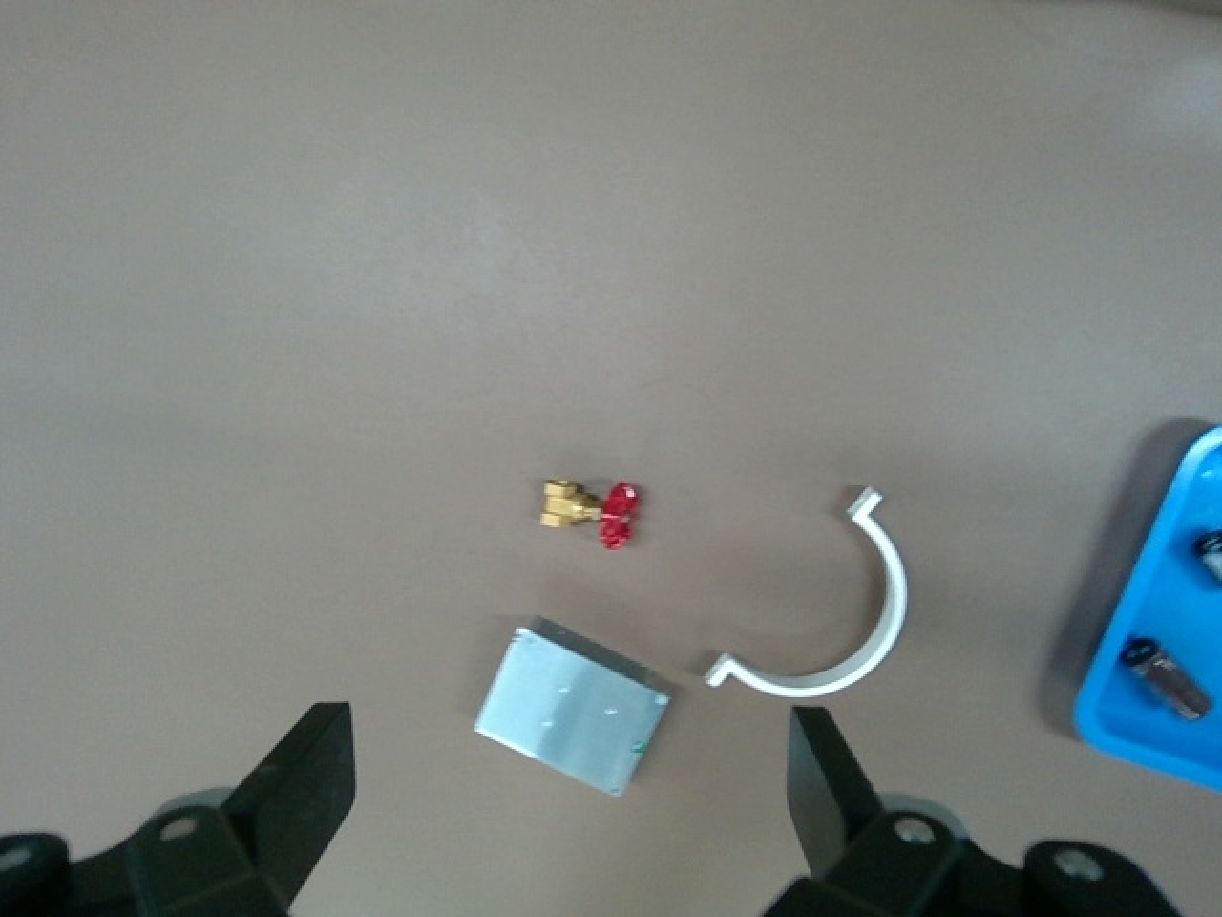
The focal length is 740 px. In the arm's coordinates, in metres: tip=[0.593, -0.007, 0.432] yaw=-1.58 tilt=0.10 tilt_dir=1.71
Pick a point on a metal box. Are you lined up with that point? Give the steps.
Metal box: pixel (571, 709)
Going straight down, the gripper lands at: (660, 488)
Error right in the image ≈ -0.070 m
Error up in the image ≈ -0.174 m
Image right, in the arm's axes = (cos(yaw), sin(yaw)) = (cos(-1.58), sin(-1.58)) = (-0.009, -1.000)
Image up, in the arm's axes = (-sin(yaw), cos(yaw)) = (1.000, -0.009)
Move = error right * image right + error up * image up = -0.070 * (-0.009, -1.000) + (-0.174) * (1.000, -0.009) = (-0.173, 0.072) m
Goal = tip + move = (0.593, -0.007) + (-0.173, 0.072) = (0.420, 0.065) m
Length of the move = sqrt((-0.173)^2 + 0.072^2) = 0.187 m
Lined up (within 0.02 m)? 0.187 >= 0.02, so no
